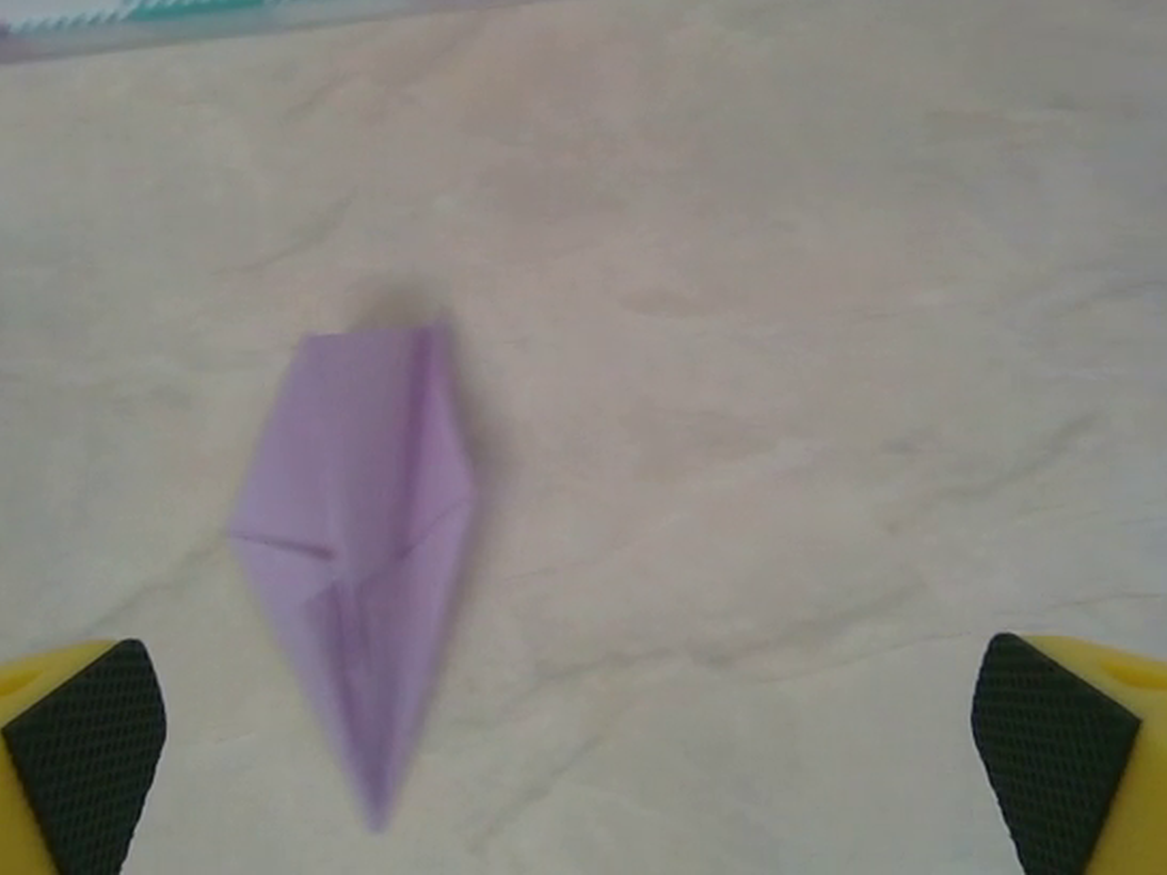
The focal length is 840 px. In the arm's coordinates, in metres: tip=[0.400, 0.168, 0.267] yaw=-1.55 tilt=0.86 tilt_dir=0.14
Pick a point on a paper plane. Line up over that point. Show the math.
Paper plane: pixel (361, 534)
Where the gripper would land: (656, 700)
Offset right in the image ≈ -0.121 m
Offset up in the image ≈ 0.068 m
Image right, in the arm's axes = (cos(yaw), sin(yaw)) = (cos(-1.55), sin(-1.55)) = (0.021, -1.000)
Image up, in the arm's axes = (-sin(yaw), cos(yaw)) = (1.000, 0.021)
Move = offset right × image right + offset up × image up = -0.121 × (0.021, -1.000) + 0.068 × (1.000, 0.021) = (0.065, 0.122) m
Goal = tip + move = (0.400, 0.168) + (0.065, 0.122) = (0.465, 0.290) m
Distance to move = √(0.065² + 0.122²) = 0.138 m
Already lined up (within 0.02 m)? 0.138 ≥ 0.02, so no
